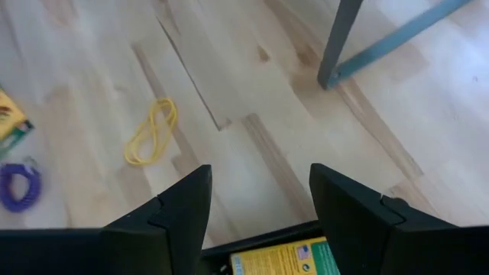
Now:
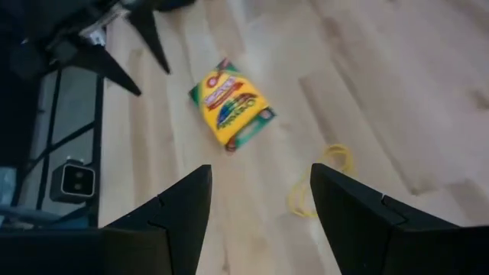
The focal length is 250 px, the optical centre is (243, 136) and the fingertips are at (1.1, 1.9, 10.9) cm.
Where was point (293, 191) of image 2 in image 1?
[128, 144]
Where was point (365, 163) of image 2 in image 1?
[186, 111]
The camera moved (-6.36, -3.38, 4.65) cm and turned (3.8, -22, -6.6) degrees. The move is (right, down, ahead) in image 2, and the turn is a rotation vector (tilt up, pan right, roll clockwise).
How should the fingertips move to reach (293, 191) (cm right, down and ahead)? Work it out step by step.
Match in image 1: (128, 144)
Lens distortion: small
Corrected for the turn = (128, 144) rotated by (-3.8, 22, 6.6) degrees = (230, 152)
Parallax in x = 230 - 293 = -63 px
Pixels from centre = 230 - 243 = -13 px
Depth = (focal length * move right - pixels from centre * move ahead) / parallax = (250 * (-6.36) - (-13) * 4.65) / (-63) = (-1590 - (-60.45)) / (-63) = -1529.55 / (-63) = 24.3 cm
Right of the camera = (x - centre x) * depth / focal length = (293 - 243) * 24.3 / 250 = 4.9 cm
Down from the camera = (y - centre y) * depth / focal length = (191 - 136) * 24.3 / 250 = 5.3 cm
From the fingertips = (right, down, depth) - fingertips = (4.9, 5.3, 24.3) - (1.1, 1.9, 10.9) = (3.8, 3.4, 13.4) cm
If I closed now, would that point be between the fingertips? no
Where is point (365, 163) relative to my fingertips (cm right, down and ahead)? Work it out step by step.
Match in image 1: (186, 111)
Lens distortion: small
Corrected for the turn = (186, 111) rotated by (-3.8, 22, 6.6) degrees = (285, 127)
Parallax in x = 285 - 365 = -80 px
Pixels from centre = 285 - 243 = 42 px
Depth = (focal length * move right - pixels from centre * move ahead) / parallax = (250 * (-6.36) - 42 * 4.65) / (-80) = (-1590 - 195.3) / (-80) = -1785.3 / (-80) = 22.3 cm
Right of the camera ~ 11.0 cm
Down from the camera ~ 2.4 cm
From the fingertips = (right, down, depth) - fingertips = (11.0, 2.4, 22.3) - (1.1, 1.9, 10.9) = (9.9, 0.5, 11.4) cm
If I closed now, would that point be between the fingertips? no
